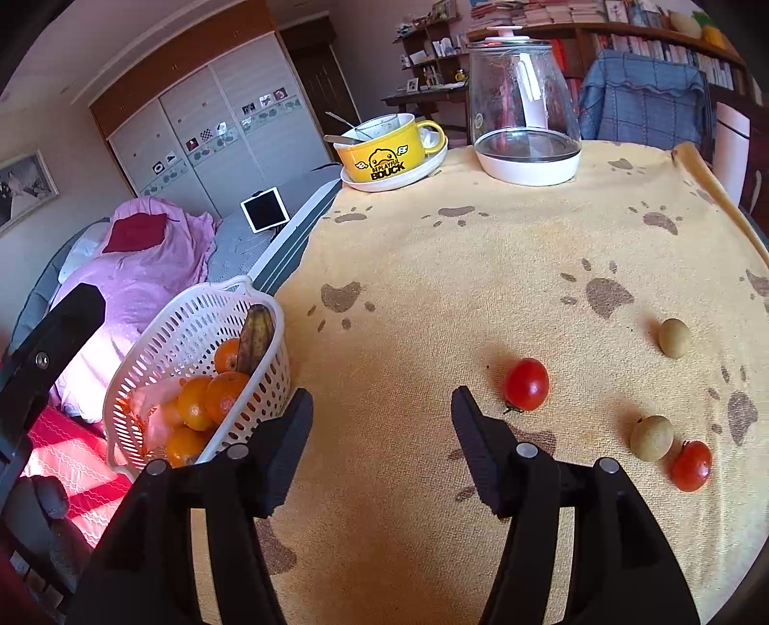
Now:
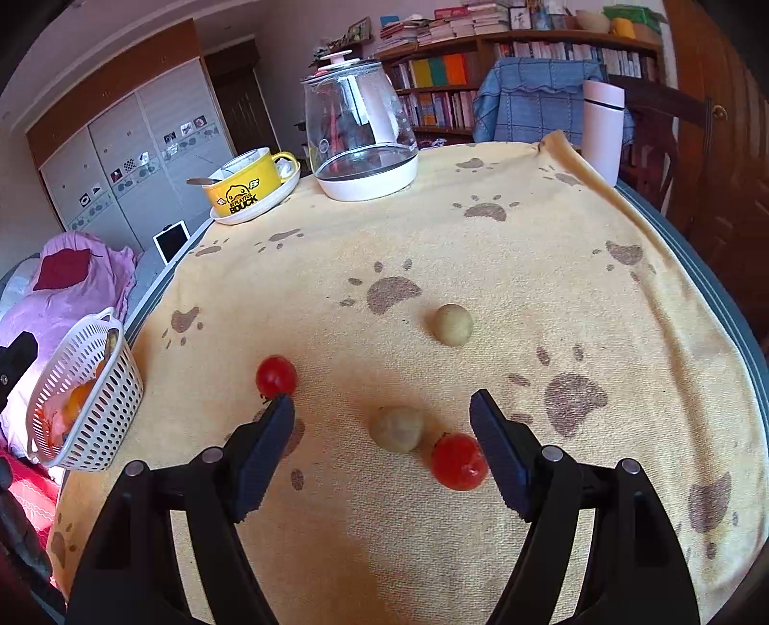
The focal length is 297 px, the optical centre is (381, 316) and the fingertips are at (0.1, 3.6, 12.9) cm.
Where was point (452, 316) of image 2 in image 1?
[680, 331]
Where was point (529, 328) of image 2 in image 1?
[715, 347]
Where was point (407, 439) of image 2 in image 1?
[665, 448]
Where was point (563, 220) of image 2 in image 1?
[714, 242]
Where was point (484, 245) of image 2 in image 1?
[669, 258]
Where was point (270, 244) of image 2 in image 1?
[447, 220]
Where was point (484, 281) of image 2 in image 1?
[678, 296]
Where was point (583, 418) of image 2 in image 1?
[746, 430]
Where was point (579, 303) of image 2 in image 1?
[739, 328]
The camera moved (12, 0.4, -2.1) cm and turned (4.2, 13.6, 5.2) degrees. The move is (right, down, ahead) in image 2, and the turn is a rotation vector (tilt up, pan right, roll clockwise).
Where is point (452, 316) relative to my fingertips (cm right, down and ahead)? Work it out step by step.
In image 1: (680, 331)
Lens distortion: too large to triangulate
Estimated depth ≈ 18.1 cm
Right of the camera = (x - centre x) · depth / focal length = (452 - 381) · 18.1 / 297 = 4.3 cm
Down from the camera = (y - centre y) · depth / focal length = (316 - 316) · 18.1 / 297 = 0.0 cm
From the fingertips = (right, down, depth) - fingertips = (4.3, 0.0, 18.1) - (0.1, 3.6, 12.9) = (4.2, -3.6, 5.2) cm
Would closing now pinch that exact spot? no
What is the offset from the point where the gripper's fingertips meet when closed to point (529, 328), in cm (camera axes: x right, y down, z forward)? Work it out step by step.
In image 1: (715, 347)
Lens distortion: too large to triangulate
Estimated depth ≈ 18.7 cm
Right of the camera ≈ 10.3 cm
Down from the camera ≈ 0.8 cm
From the fingertips = (right, down, depth) - fingertips = (10.3, 0.8, 18.7) - (0.1, 3.6, 12.9) = (10.2, -2.8, 5.8) cm
Would closing now pinch that exact spot? no
